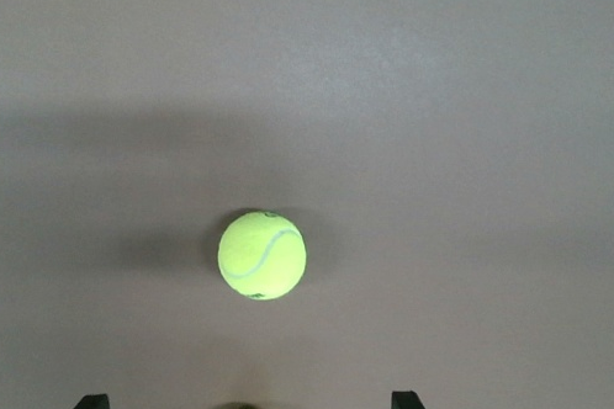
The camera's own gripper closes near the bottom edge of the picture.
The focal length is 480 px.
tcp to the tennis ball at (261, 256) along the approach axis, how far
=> Roughly 0.193 m ahead of the tips.
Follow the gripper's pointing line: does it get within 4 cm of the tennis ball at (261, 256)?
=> Yes.
